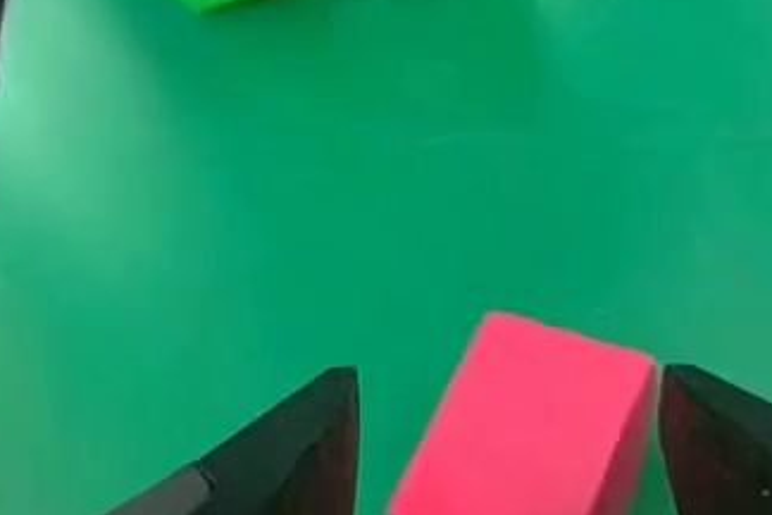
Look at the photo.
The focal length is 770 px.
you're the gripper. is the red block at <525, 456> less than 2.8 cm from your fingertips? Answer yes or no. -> yes
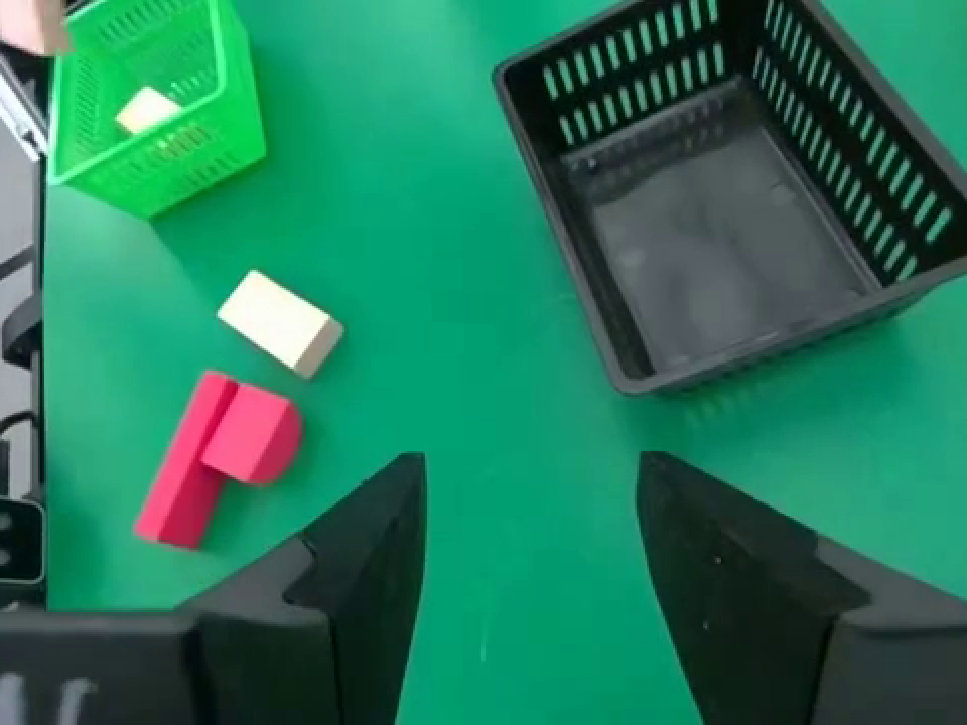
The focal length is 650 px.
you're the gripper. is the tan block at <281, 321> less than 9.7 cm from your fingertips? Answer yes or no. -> no
